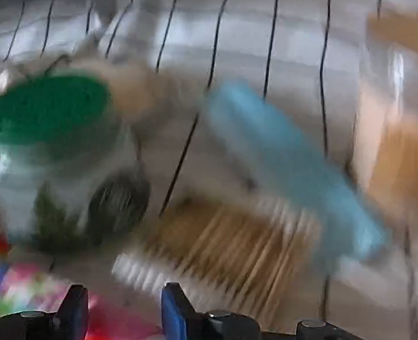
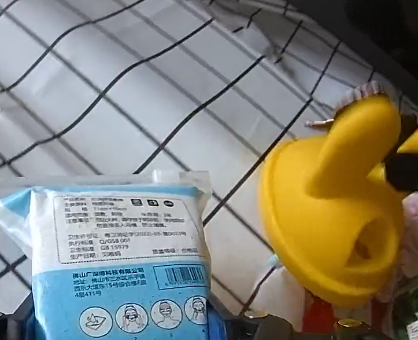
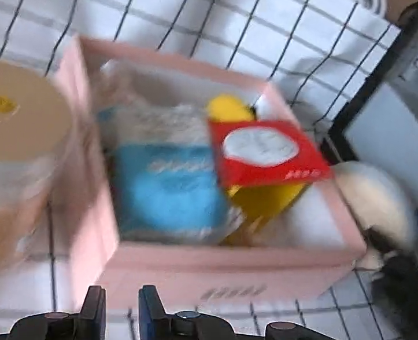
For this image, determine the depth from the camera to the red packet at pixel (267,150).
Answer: 26.4 cm
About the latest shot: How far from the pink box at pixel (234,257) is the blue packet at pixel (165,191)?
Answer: 5.3 cm
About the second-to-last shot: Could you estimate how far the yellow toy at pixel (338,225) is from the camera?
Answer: 20.1 cm
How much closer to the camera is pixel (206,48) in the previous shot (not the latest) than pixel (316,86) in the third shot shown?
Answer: 17.4 cm
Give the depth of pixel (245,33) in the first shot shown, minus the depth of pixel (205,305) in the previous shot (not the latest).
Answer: 23.3 cm
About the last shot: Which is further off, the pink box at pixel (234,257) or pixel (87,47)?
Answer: Pixel (87,47)
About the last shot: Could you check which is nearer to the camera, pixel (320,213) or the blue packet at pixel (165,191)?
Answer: The blue packet at pixel (165,191)
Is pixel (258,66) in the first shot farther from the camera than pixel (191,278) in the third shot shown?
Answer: Yes
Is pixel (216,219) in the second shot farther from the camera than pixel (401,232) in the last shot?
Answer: No
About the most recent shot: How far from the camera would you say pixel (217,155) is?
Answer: 26.4 cm
